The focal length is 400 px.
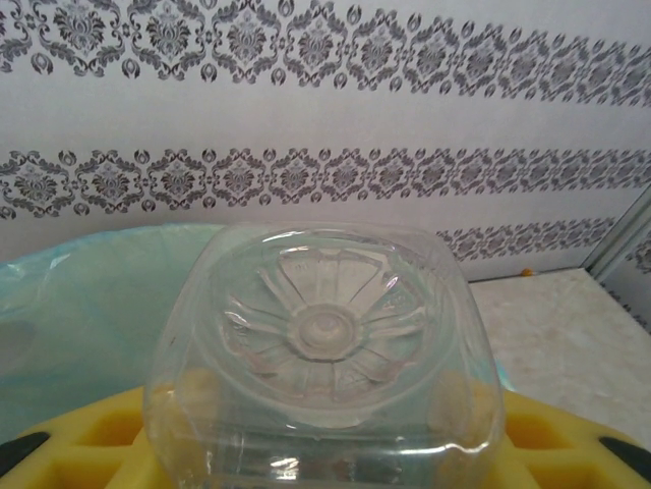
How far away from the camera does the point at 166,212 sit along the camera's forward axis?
0.411m

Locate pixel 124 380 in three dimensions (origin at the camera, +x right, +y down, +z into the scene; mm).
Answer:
(-117, 80, 240)

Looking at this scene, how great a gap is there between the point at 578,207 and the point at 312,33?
0.541m

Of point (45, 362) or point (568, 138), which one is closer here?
point (45, 362)

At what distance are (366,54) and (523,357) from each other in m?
0.463

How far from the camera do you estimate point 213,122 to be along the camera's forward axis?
0.362 m

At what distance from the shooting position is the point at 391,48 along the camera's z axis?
36.6 centimetres

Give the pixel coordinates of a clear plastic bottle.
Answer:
(326, 336)

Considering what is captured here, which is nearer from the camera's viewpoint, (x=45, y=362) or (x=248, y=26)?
(x=45, y=362)

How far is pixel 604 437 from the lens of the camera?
6.3 centimetres

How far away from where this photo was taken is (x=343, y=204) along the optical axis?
481 millimetres

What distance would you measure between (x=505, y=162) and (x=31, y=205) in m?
0.535

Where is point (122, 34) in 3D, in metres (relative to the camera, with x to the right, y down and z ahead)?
(-0.145, -0.158, 0.293)

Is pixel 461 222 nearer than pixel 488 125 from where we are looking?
No

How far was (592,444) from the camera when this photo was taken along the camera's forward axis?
61 mm

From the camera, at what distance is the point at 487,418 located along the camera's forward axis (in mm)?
69

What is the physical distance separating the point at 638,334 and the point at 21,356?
807 millimetres

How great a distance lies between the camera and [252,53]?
33.2 cm
